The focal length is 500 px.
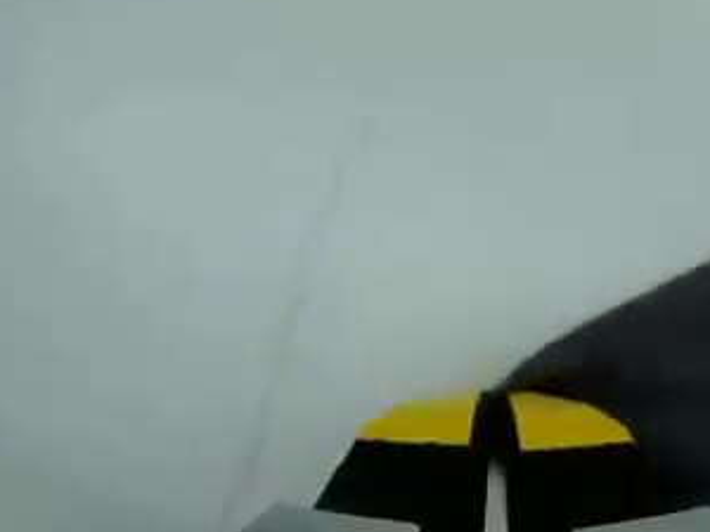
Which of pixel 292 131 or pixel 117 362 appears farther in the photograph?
pixel 292 131

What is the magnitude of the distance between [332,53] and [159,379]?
136 millimetres

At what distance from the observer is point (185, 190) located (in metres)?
0.172

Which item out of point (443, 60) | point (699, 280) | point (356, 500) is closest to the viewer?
point (356, 500)

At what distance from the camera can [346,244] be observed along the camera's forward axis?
6.37 inches

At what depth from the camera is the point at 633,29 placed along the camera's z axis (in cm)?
18.3

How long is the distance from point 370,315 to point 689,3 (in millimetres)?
222

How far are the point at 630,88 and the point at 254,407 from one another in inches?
7.30

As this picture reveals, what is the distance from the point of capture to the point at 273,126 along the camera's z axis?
0.177 m

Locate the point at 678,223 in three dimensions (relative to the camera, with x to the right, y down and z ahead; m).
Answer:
(0.115, -0.012, 0.154)

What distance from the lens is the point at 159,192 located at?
173 mm

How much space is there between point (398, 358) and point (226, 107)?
4.37 inches

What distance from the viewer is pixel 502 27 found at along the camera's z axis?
0.186m

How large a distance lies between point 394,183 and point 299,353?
64mm

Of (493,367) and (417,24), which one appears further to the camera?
(417,24)

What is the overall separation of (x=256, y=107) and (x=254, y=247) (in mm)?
55

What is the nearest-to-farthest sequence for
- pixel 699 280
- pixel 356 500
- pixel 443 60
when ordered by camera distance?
pixel 356 500, pixel 699 280, pixel 443 60

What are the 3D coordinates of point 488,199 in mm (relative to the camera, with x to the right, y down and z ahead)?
(45, -22, 163)

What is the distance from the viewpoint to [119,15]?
204mm

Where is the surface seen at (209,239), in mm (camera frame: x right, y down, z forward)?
(-50, -7, 166)

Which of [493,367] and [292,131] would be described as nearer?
[493,367]

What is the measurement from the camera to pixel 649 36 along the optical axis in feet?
0.596

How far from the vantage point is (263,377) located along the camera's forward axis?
151 millimetres
